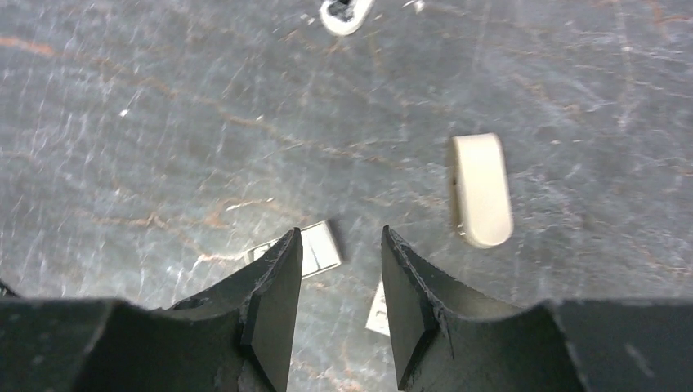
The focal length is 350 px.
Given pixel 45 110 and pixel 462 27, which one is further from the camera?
pixel 45 110

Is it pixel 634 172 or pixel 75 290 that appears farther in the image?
pixel 75 290

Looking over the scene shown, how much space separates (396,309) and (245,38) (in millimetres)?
219

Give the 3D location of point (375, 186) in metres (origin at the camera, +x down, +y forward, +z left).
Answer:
(-0.007, 0.228, -0.020)

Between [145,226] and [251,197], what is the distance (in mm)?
83

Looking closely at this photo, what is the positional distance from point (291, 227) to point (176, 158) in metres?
0.10

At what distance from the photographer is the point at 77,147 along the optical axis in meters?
0.26

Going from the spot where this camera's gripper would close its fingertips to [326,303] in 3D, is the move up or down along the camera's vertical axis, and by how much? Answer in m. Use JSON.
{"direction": "down", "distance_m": 0.053}

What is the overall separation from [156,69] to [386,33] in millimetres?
167

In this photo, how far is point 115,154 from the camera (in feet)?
0.84

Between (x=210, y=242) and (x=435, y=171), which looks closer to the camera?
(x=435, y=171)

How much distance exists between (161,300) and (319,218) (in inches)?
5.04

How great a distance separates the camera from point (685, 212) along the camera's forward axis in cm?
20.2

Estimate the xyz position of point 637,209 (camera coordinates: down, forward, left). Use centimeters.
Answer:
(0.7, 20.6, -17.2)

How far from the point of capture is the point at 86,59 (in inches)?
10.37

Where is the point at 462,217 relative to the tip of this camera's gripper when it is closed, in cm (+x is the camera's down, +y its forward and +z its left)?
(-0.5, 6.0, -7.1)

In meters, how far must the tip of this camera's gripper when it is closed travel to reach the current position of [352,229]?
0.08

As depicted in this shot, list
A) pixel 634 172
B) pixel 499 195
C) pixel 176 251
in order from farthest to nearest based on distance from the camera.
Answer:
pixel 176 251
pixel 634 172
pixel 499 195

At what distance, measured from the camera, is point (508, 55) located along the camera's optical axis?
0.22m

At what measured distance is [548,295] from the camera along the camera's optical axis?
21.1cm

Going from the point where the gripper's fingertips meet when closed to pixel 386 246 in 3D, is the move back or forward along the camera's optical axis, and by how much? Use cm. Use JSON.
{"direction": "back", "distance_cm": 2.3}

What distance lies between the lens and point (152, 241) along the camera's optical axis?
25.0 centimetres

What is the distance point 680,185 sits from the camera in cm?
20.3

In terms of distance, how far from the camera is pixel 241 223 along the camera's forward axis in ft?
0.79

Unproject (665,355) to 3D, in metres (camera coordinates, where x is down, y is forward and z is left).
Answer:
(0.014, 0.031, -0.028)

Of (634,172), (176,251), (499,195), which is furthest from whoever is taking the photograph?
(176,251)

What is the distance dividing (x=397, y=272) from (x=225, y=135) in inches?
7.35
